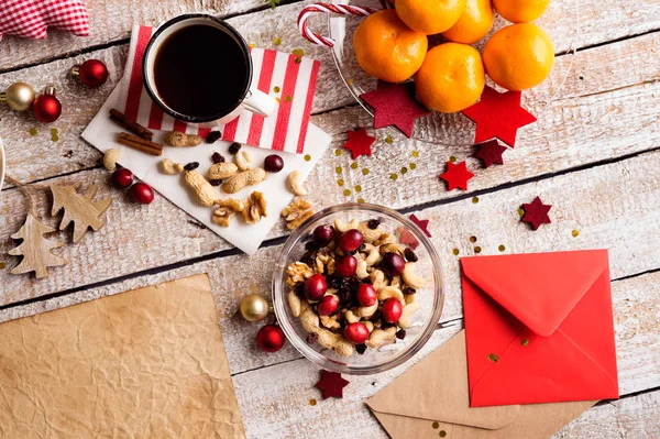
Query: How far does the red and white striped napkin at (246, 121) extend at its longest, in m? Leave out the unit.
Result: 0.158
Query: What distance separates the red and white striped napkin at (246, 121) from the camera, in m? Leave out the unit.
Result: 0.806
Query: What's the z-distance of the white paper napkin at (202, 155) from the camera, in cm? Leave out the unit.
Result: 80.8
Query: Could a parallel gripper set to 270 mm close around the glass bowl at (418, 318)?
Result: yes
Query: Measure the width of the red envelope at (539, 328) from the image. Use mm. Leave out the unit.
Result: 136
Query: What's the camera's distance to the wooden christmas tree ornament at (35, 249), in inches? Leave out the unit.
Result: 31.6
